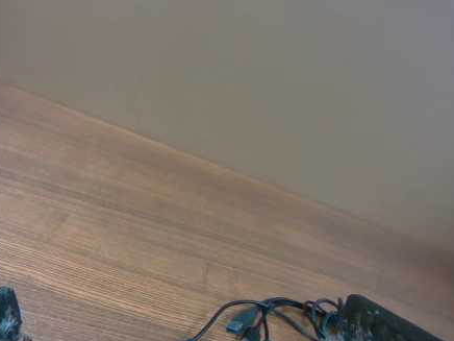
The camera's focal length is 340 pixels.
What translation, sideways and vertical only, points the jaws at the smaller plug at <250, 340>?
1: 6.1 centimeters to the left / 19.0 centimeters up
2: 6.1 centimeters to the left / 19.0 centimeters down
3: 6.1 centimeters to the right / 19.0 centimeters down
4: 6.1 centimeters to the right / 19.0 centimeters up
3
